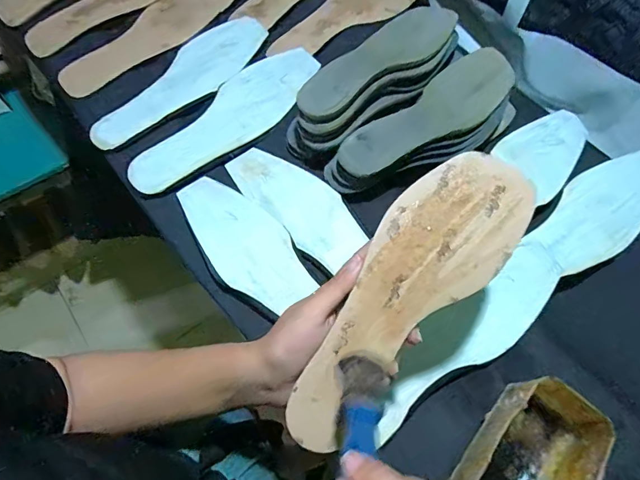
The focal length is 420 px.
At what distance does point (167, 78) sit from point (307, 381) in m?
0.443

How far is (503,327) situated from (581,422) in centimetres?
9.7

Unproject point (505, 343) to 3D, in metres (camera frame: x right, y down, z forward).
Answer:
(0.179, 0.100, 0.412)

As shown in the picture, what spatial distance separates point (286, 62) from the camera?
56.0 cm

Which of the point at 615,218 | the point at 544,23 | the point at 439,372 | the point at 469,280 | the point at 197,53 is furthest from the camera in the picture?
the point at 544,23

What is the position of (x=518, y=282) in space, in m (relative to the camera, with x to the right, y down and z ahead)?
(0.202, 0.044, 0.437)

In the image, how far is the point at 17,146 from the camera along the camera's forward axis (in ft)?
2.829

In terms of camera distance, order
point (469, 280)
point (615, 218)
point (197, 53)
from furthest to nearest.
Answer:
point (197, 53) > point (615, 218) > point (469, 280)

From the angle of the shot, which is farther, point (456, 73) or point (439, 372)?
point (456, 73)

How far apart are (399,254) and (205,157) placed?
0.298m

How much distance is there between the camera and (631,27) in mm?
596

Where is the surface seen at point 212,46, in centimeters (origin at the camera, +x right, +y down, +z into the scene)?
(-14.5, -26.2, 57.1)

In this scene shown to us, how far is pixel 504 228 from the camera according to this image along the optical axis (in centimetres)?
30.1

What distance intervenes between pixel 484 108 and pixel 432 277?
0.293 m

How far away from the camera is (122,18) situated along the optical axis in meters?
0.596

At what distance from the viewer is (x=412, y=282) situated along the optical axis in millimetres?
297

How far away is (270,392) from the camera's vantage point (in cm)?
29.9

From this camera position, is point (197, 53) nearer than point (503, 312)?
No

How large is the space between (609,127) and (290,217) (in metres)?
0.588

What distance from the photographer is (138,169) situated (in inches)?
19.41

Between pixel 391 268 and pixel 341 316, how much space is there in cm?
4.9

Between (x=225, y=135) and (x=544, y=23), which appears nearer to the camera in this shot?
(x=225, y=135)

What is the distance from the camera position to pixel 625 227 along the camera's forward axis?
479mm
